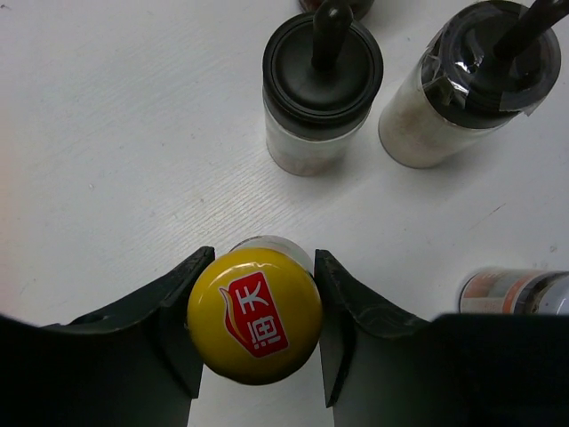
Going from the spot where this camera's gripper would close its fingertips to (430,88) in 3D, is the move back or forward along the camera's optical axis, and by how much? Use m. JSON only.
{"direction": "forward", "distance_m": 0.041}

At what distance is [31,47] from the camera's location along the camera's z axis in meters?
0.292

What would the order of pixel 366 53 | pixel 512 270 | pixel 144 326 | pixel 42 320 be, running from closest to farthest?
pixel 144 326
pixel 366 53
pixel 512 270
pixel 42 320

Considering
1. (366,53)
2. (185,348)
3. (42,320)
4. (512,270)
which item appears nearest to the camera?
(185,348)

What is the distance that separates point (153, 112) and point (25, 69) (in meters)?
0.116

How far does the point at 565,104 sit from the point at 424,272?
0.185 metres

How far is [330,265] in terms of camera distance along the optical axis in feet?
0.392

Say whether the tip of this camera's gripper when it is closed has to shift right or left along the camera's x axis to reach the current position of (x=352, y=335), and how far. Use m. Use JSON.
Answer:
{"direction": "right", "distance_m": 0.021}

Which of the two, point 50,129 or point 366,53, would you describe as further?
point 50,129

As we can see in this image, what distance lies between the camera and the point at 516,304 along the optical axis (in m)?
0.202

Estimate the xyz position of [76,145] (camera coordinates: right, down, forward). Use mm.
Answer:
(-164, -58, 282)

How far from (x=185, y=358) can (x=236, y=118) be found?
0.221 metres

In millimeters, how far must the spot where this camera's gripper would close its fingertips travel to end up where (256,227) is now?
125

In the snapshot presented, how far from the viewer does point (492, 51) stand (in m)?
0.173

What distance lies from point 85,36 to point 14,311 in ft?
0.762

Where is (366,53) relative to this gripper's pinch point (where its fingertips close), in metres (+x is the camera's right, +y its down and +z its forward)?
(0.050, -0.099, 0.025)

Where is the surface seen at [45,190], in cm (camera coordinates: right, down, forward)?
(-18.7, -2.1, 27.8)

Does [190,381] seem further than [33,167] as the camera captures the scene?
No

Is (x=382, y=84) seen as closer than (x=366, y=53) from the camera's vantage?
No

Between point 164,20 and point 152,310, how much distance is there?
29.4 cm

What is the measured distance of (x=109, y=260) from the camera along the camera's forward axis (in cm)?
27.1

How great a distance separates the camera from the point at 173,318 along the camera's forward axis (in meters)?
0.089

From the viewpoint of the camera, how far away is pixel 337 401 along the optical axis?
9.1 centimetres

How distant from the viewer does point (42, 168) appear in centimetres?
28.0

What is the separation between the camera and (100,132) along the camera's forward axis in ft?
0.930

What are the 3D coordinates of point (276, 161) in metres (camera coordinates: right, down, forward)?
(-0.001, -0.043, 0.275)
